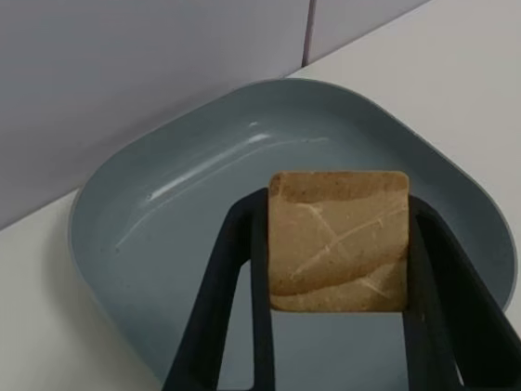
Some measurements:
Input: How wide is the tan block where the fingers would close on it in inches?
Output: 1.0 inches.
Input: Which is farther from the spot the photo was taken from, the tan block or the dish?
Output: The dish.
